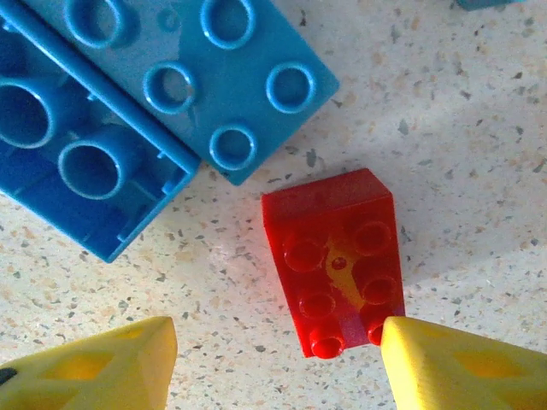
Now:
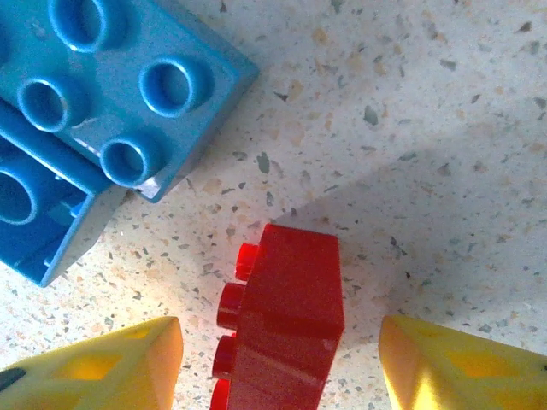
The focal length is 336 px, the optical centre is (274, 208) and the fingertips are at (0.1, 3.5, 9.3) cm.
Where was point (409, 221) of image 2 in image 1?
[417, 214]
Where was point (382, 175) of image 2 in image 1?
[403, 175]
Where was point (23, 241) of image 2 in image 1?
[77, 215]
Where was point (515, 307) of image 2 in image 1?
[480, 284]
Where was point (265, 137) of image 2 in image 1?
[317, 136]
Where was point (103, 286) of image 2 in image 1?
[126, 268]
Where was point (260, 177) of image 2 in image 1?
[305, 170]
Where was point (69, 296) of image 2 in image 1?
[84, 279]
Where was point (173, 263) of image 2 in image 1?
[206, 245]
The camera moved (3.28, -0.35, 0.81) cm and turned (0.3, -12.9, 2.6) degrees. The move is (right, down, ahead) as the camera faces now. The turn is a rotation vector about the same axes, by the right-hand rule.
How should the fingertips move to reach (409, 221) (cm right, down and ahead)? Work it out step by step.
Same point in image 1: (417, 214)
Lens distortion: small
Without the rotation = (417, 214) rotated by (-0.3, 12.9, -2.6) degrees = (518, 207)
Disparity in x = 518 - 409 = 109 px
Pixels from centre = 518 - 274 = 244 px
Depth = (focal length * move right - pixels from centre * move ahead) / disparity = (336 * 3.28 - 244 * 0.81) / 109 = (1102.08 - 197.64) / 109 = 904.44 / 109 = 8.3 cm
Right of the camera = (x - centre x) * depth / focal length = (409 - 274) * 8.3 / 336 = 3.3 cm
Down from the camera = (y - centre y) * depth / focal length = (221 - 208) * 8.3 / 336 = 0.3 cm
Offset = (right, down, depth) - fingertips = (3.3, 0.3, 8.3) - (0.1, 3.5, 9.3) = (3.2, -3.2, -1.0) cm
Between the fingers? no
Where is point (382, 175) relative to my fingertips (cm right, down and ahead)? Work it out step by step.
Same point in image 1: (403, 175)
Lens distortion: small
Without the rotation = (403, 175) rotated by (-0.3, 12.9, -2.6) degrees = (498, 164)
Disparity in x = 498 - 382 = 116 px
Pixels from centre = 498 - 274 = 224 px
Depth = (focal length * move right - pixels from centre * move ahead) / disparity = (336 * 3.28 - 224 * 0.81) / 116 = (1102.08 - 181.44) / 116 = 920.64 / 116 = 7.9 cm
Right of the camera = (x - centre x) * depth / focal length = (382 - 274) * 7.9 / 336 = 2.5 cm
Down from the camera = (y - centre y) * depth / focal length = (175 - 208) * 7.9 / 336 = -0.8 cm
Offset = (right, down, depth) - fingertips = (2.5, -0.8, 7.9) - (0.1, 3.5, 9.3) = (2.4, -4.3, -1.4) cm
Between the fingers? no
